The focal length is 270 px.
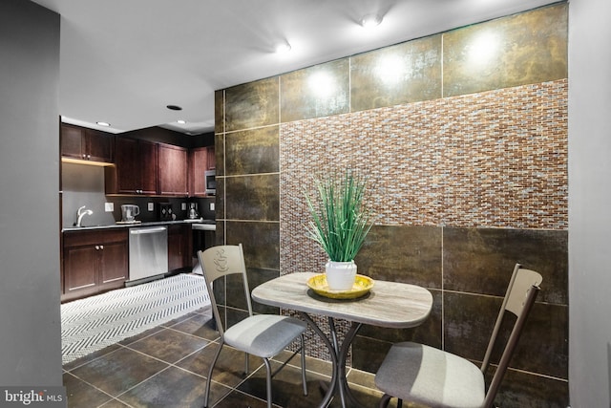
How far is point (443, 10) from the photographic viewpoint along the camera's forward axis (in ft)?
5.17

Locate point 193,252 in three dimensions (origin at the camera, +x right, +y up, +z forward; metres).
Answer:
(-2.06, -0.90, 5.04)

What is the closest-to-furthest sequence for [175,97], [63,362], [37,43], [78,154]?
[37,43]
[63,362]
[175,97]
[78,154]

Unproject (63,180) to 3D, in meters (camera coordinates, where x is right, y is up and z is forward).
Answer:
(-3.56, 0.35, 4.03)

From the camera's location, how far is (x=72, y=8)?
1.54m

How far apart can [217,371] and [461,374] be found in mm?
1665

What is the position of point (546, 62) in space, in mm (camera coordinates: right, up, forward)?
(1351, 792, 1536)

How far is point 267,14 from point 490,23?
4.39ft

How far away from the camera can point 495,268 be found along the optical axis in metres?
1.64

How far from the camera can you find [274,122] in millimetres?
2365

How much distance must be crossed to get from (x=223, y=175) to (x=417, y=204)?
1768mm

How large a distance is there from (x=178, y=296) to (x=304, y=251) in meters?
2.43

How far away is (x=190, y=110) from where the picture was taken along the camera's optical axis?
11.0 feet

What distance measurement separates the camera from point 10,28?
140 centimetres

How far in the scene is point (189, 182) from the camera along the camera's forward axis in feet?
17.2

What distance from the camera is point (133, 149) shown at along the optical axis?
441 cm

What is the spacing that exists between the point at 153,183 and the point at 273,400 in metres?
4.09

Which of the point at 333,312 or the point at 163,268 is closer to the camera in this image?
the point at 333,312

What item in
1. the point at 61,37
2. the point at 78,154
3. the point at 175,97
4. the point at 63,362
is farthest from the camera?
the point at 78,154

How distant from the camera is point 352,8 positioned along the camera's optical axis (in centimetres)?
156

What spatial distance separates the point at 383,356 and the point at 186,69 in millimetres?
2687

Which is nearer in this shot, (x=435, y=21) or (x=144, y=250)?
(x=435, y=21)

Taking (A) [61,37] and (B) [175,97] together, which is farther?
(B) [175,97]
